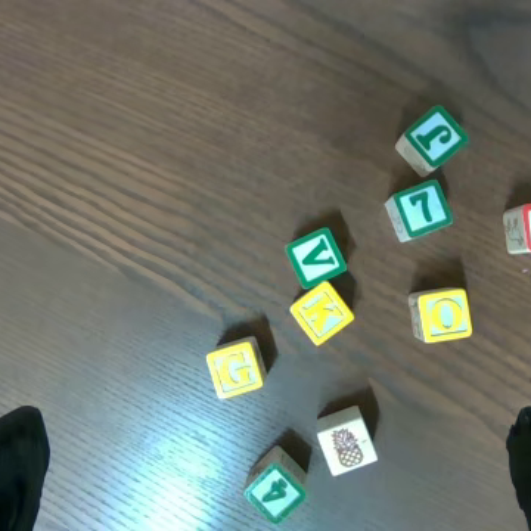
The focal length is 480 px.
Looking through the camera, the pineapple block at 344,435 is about 297mm away.
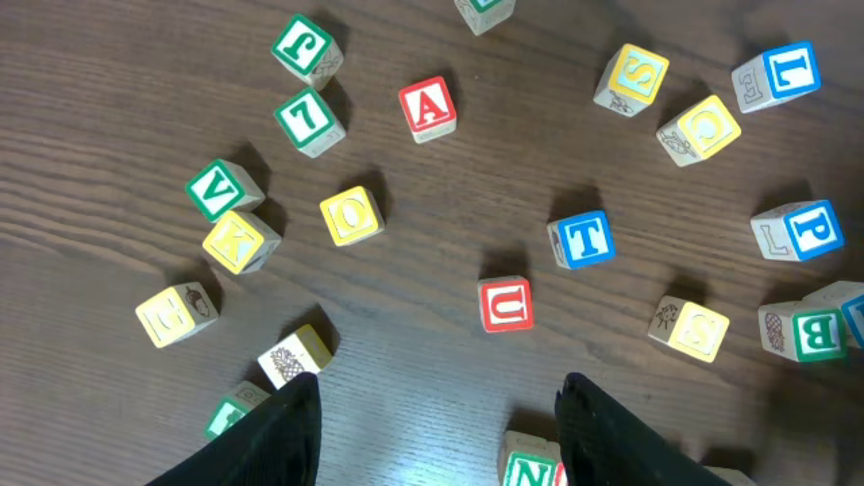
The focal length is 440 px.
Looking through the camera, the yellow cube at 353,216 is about 274mm away.
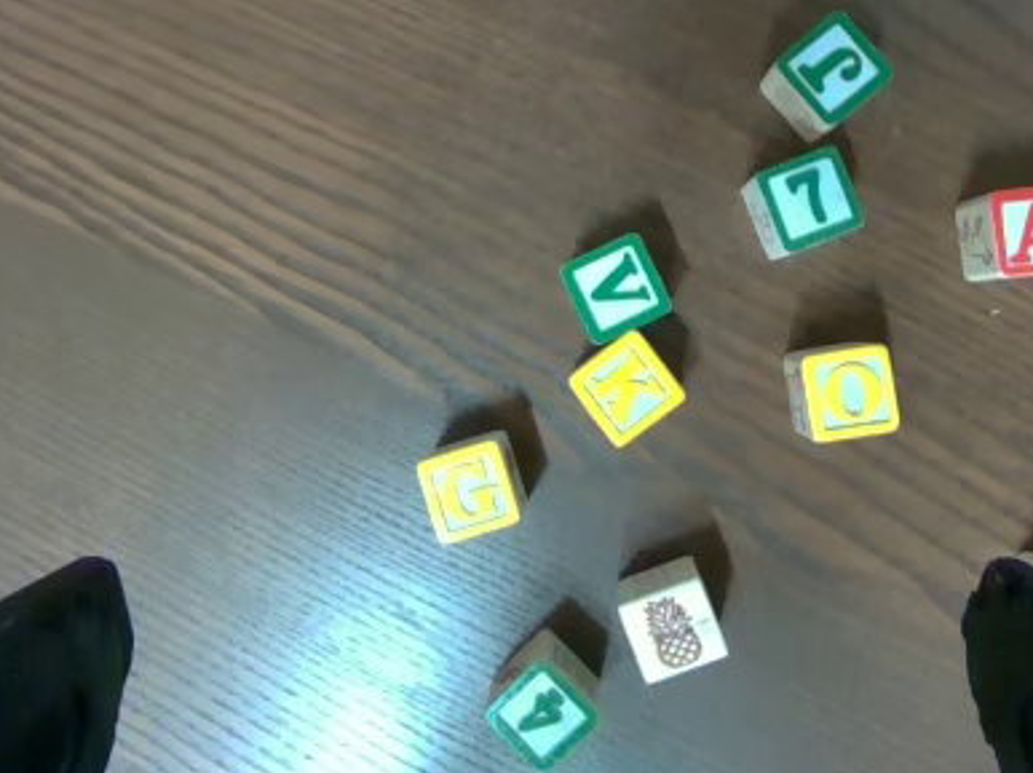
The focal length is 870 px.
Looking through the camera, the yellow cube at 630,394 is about 299mm away.
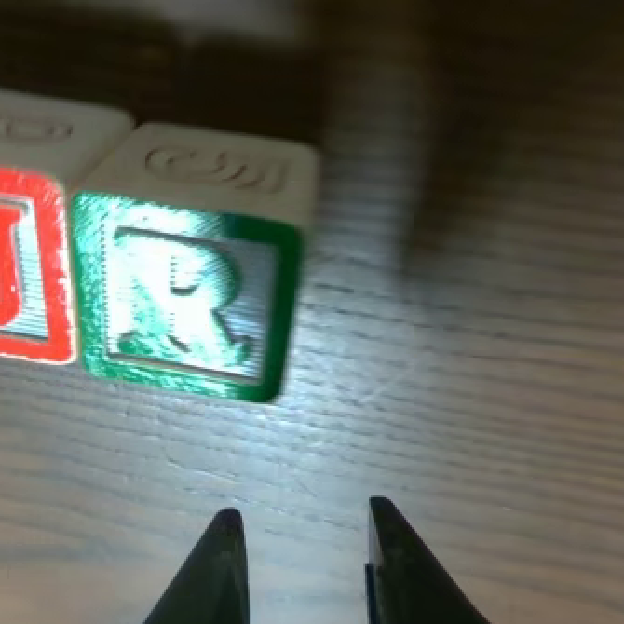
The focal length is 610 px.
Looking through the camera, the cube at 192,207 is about 73mm away.
